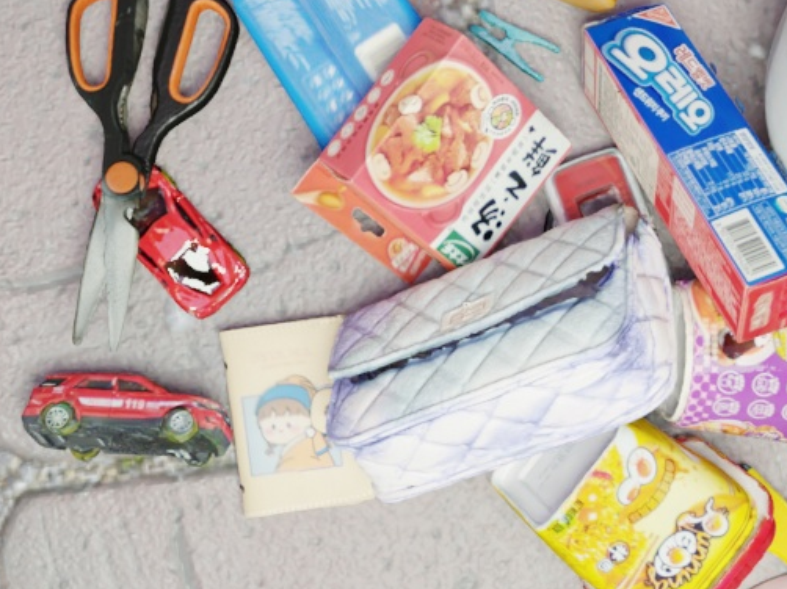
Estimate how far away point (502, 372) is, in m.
0.758
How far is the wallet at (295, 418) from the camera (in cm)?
86.9
